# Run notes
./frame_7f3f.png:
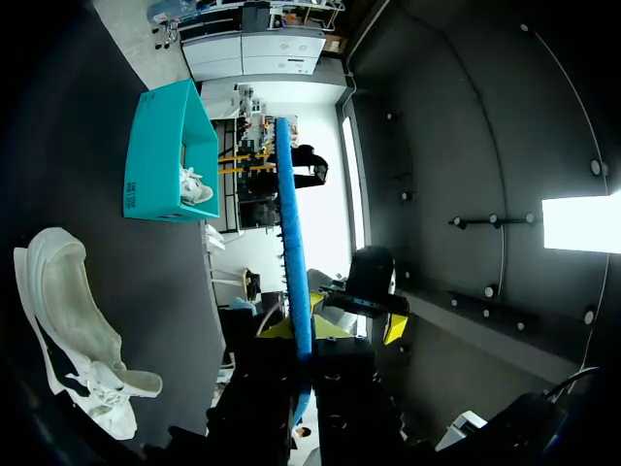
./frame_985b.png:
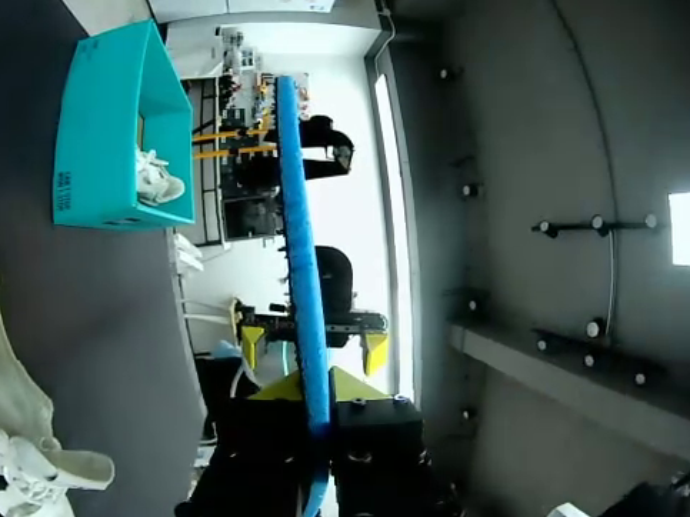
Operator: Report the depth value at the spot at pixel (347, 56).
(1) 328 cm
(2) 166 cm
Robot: 1
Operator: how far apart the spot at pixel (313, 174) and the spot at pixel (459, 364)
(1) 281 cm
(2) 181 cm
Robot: 1
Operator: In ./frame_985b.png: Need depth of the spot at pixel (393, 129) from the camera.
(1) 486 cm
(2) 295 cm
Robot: 2
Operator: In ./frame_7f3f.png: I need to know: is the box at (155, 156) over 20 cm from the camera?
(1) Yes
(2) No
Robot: 1
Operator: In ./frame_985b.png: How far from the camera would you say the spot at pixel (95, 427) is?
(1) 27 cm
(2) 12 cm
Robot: 1
